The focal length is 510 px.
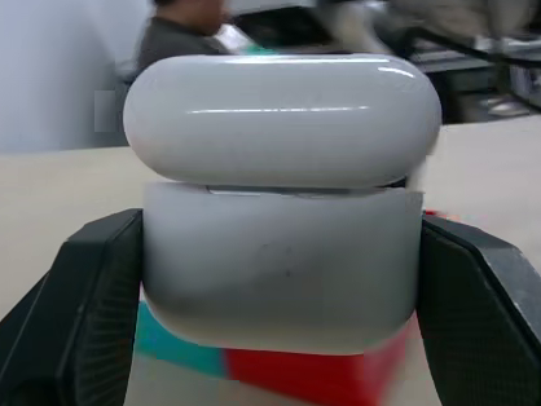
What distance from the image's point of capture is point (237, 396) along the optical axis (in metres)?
0.259

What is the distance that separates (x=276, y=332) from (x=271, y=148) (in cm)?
3.3

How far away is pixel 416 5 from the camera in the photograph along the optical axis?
0.909ft

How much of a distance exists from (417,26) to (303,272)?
235mm

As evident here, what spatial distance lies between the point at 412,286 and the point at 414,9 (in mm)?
228

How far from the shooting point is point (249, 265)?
0.088m

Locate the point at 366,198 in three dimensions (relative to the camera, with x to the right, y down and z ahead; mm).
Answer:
(16, -1, 88)

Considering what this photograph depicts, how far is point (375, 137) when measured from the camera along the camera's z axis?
0.273 feet

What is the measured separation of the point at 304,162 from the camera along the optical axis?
85 millimetres

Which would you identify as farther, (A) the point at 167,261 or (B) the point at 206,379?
(B) the point at 206,379

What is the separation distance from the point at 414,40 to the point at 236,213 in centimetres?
23.2

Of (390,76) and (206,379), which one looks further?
(206,379)

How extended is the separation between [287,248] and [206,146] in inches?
0.87

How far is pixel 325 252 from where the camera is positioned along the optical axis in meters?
0.087

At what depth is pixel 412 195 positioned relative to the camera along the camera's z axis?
9.0 cm

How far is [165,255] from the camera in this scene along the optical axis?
0.293 feet

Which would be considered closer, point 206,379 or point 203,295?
point 203,295

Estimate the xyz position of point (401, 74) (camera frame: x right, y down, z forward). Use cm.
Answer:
(2.2, -2.2, 8.8)

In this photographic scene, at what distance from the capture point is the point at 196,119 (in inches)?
3.38

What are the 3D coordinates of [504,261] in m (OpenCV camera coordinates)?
(0.033, 0.008, 0.075)

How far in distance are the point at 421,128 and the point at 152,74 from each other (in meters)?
0.048
